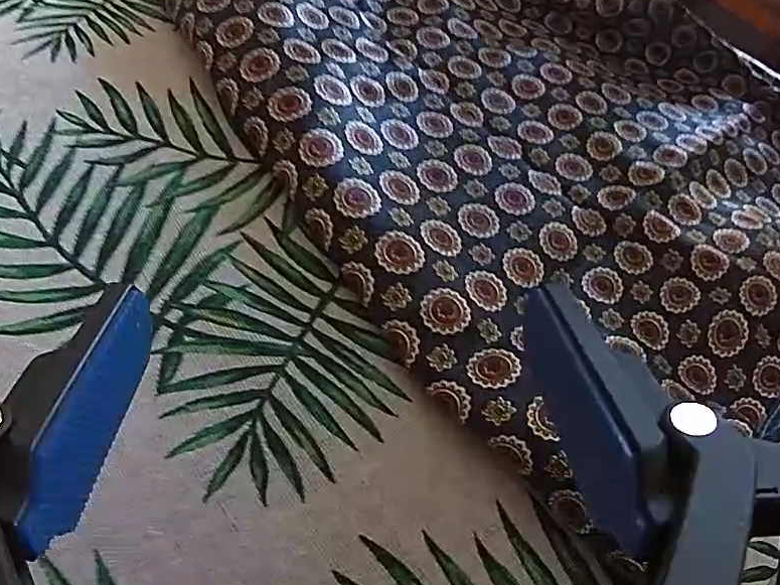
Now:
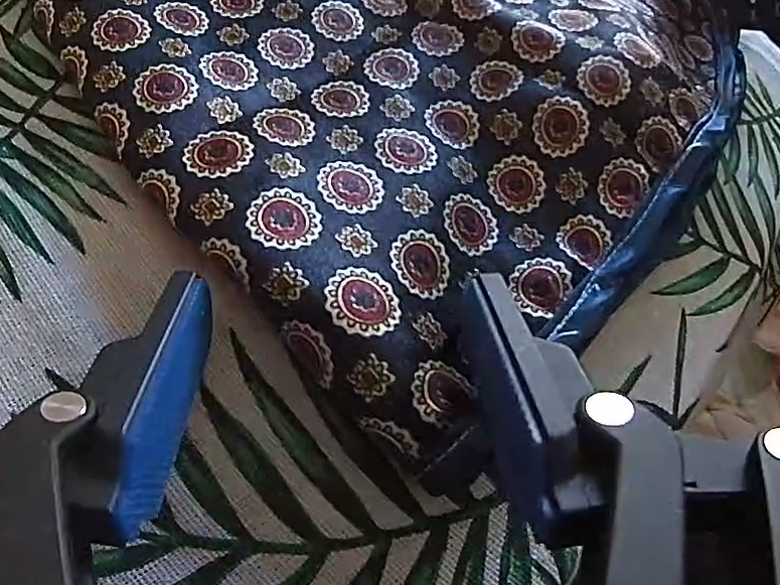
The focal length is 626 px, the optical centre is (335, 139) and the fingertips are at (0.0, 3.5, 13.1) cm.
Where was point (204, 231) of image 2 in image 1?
[494, 429]
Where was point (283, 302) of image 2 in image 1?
[559, 478]
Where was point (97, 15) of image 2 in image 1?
[377, 236]
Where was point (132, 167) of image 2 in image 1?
[420, 375]
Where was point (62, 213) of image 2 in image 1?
[359, 408]
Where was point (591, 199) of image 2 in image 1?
[749, 386]
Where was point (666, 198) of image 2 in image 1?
out of view
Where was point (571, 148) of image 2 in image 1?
[735, 350]
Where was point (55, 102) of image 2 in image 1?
[336, 304]
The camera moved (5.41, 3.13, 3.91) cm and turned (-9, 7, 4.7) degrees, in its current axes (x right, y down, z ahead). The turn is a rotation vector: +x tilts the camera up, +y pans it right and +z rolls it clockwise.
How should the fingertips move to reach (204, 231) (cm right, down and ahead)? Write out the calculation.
Match in image 1: (494, 429)
Lens distortion: too large to triangulate
Depth: about 12.7 cm
Right of the camera = (x - centre x) * depth / focal length = (204 - 335) * 12.7 / 626 = -2.7 cm
Down from the camera = (y - centre y) * depth / focal length = (231 - 139) * 12.7 / 626 = 1.9 cm
From the fingertips = (right, down, depth) - fingertips = (-2.7, 1.9, 12.7) - (0.0, 3.5, 13.1) = (-2.7, -1.6, -0.4) cm
Between the fingers? maybe
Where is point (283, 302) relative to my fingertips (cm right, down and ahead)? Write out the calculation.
Match in image 1: (559, 478)
Lens distortion: too large to triangulate
Depth: about 12.0 cm
Right of the camera = (x - centre x) * depth / focal length = (283 - 335) * 12.0 / 626 = -1.0 cm
Down from the camera = (y - centre y) * depth / focal length = (302 - 139) * 12.0 / 626 = 3.1 cm
From the fingertips = (right, down, depth) - fingertips = (-1.0, 3.1, 12.0) - (0.0, 3.5, 13.1) = (-1.0, -0.4, -1.1) cm
Between the fingers? yes
